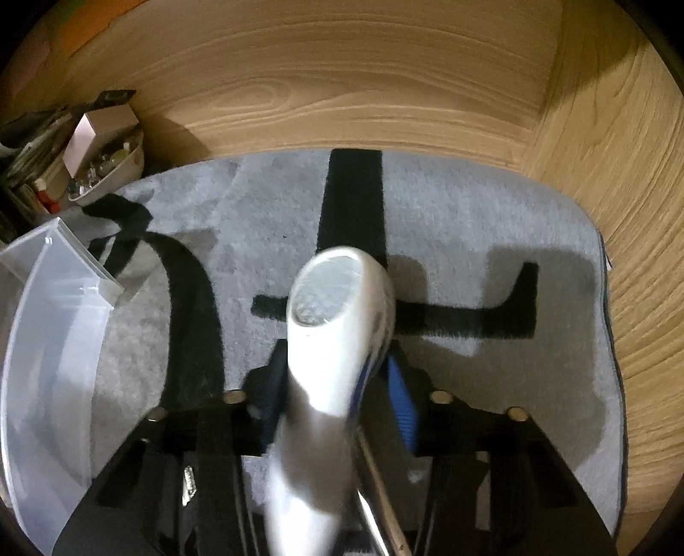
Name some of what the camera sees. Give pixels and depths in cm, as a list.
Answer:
- shiny metal rod [376, 479]: 9.0 cm

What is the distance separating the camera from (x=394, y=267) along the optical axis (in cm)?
14.6

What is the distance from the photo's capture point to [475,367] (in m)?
0.12

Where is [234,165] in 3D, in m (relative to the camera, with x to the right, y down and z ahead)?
(-0.088, -0.104, 0.202)

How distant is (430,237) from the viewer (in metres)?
0.15

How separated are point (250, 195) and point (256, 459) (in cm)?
16.9

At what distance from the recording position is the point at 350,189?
0.575 ft

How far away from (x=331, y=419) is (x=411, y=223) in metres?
0.12

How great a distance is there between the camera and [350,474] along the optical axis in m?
0.08

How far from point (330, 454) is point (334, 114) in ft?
0.86

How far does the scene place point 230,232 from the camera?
0.537ft

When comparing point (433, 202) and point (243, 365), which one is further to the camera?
point (433, 202)

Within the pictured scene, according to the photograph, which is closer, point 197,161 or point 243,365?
point 243,365

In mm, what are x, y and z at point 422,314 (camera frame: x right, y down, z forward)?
(45, 16, 132)

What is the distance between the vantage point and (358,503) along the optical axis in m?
0.08

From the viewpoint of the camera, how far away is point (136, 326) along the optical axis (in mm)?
130

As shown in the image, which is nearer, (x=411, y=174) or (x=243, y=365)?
(x=243, y=365)

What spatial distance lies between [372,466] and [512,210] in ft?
0.60
